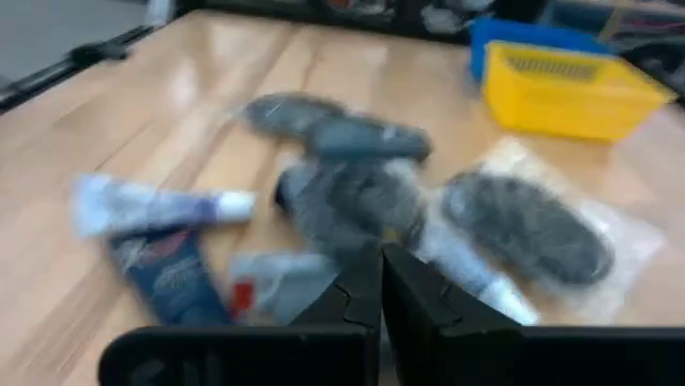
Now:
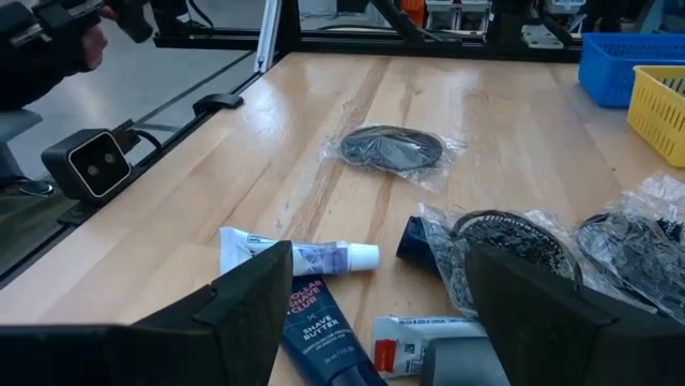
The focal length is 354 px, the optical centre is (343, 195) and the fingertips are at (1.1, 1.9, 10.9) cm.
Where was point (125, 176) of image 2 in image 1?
out of view
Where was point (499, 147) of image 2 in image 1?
[392, 115]
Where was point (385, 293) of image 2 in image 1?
[258, 242]
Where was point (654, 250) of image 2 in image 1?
[495, 198]
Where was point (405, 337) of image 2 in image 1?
[264, 276]
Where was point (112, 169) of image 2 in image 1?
out of view
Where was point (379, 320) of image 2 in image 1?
[241, 262]
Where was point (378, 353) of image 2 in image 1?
[238, 294]
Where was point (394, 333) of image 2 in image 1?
[253, 275]
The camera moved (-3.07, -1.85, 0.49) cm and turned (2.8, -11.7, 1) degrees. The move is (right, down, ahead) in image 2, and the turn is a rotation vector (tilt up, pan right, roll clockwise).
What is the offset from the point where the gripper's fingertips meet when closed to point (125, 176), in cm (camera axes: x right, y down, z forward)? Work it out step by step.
Match in image 1: out of view, so can't triangulate
Estimated depth ≈ 29.4 cm
Right of the camera ≈ -18.3 cm
Down from the camera ≈ -1.6 cm
From the fingertips = (right, down, depth) − fingertips = (-18.3, -1.6, 29.4) − (1.1, 1.9, 10.9) = (-19.4, -3.5, 18.5) cm
Between the fingers? no
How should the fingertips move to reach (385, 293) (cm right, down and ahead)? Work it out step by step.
Match in image 1: (258, 242)
Lens distortion: small
With the camera's turn undone = (258, 242) rotated by (-2.8, 11.7, -1) degrees = (332, 259)
Shift in x = 332 − 385 = -53 px
Pixels from centre = 332 − 343 = -11 px
Depth = (focal length × move right − pixels from centre × move ahead) ÷ shift = (354 × (-3.07) − (-11) × 0.49) ÷ (-53) = (-1086.78 − (-5.39)) ÷ (-53) = -1081.39 ÷ (-53) = 20.4 cm
Right of the camera = (x − centre x) × depth ÷ focal length = (385 − 343) × 20.4 ÷ 354 = 2.4 cm
Down from the camera = (y − centre y) × depth ÷ focal length = (293 − 195) × 20.4 ÷ 354 = 5.6 cm
From the fingertips = (right, down, depth) − fingertips = (2.4, 5.6, 20.4) − (1.1, 1.9, 10.9) = (1.3, 3.7, 9.5) cm
Between the fingers? no
